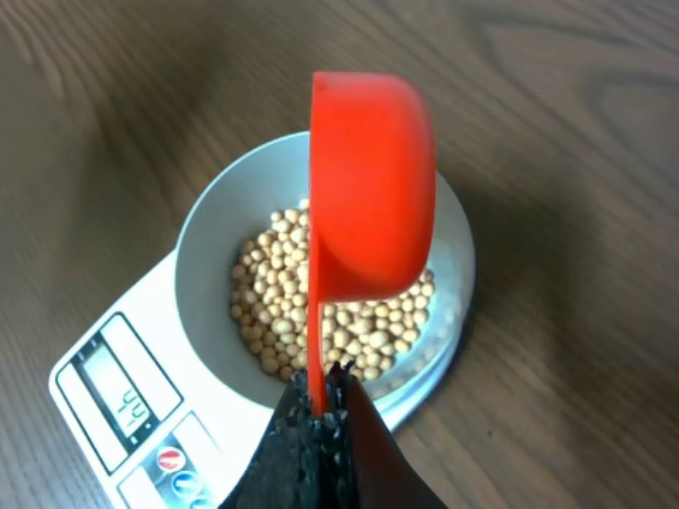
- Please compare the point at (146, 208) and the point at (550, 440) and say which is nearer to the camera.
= point at (550, 440)
